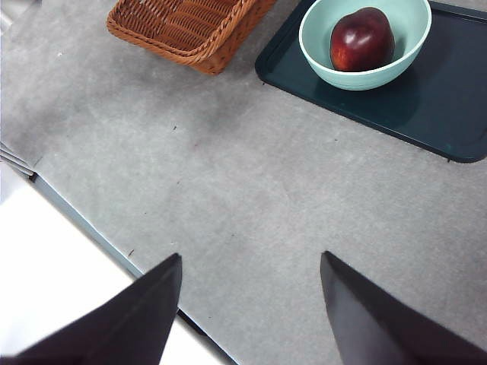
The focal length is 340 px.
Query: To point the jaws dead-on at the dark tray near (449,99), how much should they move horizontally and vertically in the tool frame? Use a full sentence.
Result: The alignment correction needed for the dark tray near (449,99) in gripper coordinates is 0.191m right and 0.026m up.
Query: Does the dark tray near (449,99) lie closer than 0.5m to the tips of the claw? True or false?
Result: True
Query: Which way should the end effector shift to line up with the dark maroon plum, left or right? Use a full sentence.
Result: To reach the dark maroon plum, the hand has to go right.
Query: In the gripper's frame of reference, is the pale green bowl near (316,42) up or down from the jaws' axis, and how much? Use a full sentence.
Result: In the gripper's frame, the vertical correction needed to align with the pale green bowl near (316,42) is 0.078m up.
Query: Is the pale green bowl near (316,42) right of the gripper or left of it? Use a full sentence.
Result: To bring the tool in line with the pale green bowl, nudge it right.
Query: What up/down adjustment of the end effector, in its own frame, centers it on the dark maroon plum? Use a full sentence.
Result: In the eye-in-hand camera, the up/down gap between the gripper's aim and the dark maroon plum is 0.078m up.
